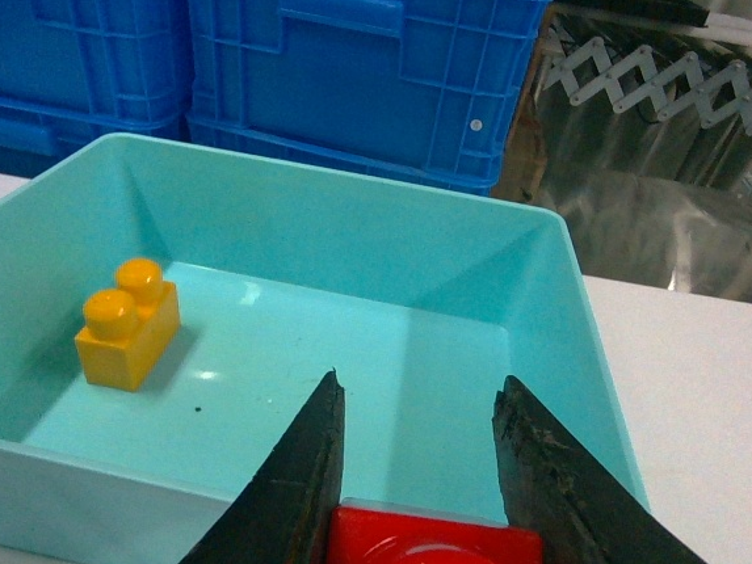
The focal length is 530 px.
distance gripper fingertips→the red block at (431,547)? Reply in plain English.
The distance separating the red block at (431,547) from the fingertips is 3.3 cm.
